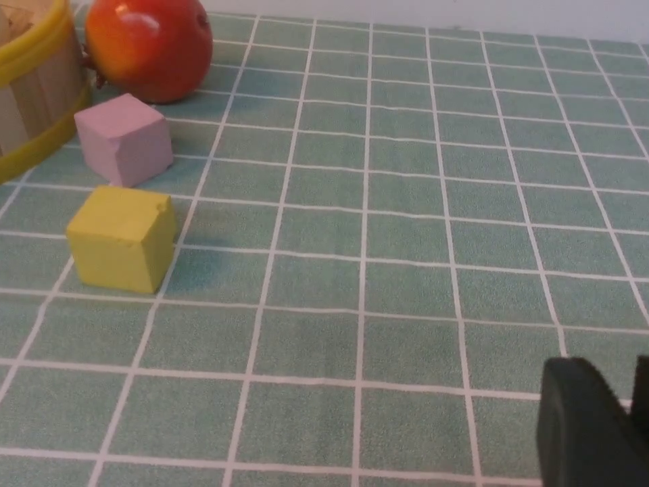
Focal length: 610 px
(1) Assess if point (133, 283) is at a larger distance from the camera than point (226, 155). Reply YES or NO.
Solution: NO.
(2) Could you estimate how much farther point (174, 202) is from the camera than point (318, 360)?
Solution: by 3.1 inches
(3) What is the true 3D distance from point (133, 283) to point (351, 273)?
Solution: Estimated: 4.2 inches.
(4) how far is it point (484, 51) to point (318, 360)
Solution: Looks like 13.6 inches.
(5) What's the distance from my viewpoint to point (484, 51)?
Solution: Depth: 20.0 inches.
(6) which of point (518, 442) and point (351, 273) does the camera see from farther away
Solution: Farther: point (351, 273)
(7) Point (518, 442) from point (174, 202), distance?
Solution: ~8.7 inches
